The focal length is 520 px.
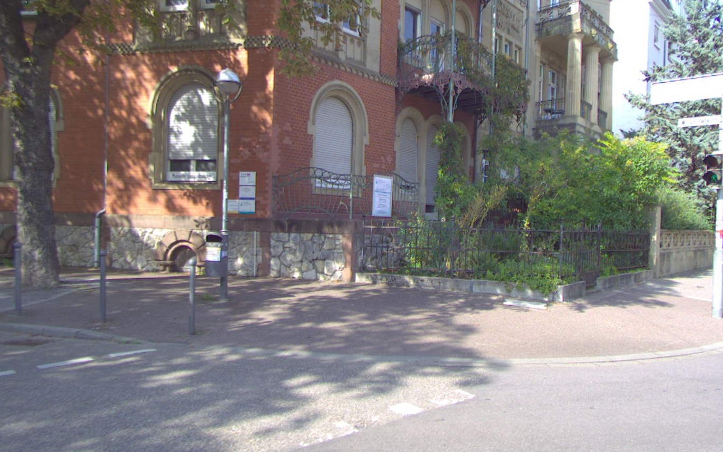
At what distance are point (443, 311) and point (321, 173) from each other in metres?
4.46

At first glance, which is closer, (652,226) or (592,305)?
(592,305)

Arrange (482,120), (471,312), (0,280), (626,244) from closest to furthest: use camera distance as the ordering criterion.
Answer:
(471,312) → (0,280) → (626,244) → (482,120)

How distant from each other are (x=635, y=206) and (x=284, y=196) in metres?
9.57

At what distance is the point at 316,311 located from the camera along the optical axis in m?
8.05

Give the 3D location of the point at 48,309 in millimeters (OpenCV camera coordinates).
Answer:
(-4669, 1195, 7817)

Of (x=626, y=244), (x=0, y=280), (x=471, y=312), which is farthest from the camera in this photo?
(x=626, y=244)

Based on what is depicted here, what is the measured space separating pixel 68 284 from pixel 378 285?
19.3 ft

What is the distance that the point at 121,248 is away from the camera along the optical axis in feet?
41.7

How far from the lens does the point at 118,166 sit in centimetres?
1279

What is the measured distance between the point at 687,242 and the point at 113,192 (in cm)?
1752

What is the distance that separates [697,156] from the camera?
2186cm

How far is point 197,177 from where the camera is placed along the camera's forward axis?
41.3 ft

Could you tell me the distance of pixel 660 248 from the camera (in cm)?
1446

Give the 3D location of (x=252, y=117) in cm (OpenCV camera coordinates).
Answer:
(-249, -239, 1200)

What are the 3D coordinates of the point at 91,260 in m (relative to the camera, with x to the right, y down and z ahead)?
(-6.70, 0.83, 13.03)

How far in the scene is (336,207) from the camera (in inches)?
529

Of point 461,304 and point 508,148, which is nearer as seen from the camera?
point 461,304

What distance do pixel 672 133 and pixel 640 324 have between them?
662 inches

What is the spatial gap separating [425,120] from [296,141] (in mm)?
5438

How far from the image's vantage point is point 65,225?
13130mm

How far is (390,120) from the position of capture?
48.7 ft

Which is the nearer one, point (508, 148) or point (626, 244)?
point (626, 244)
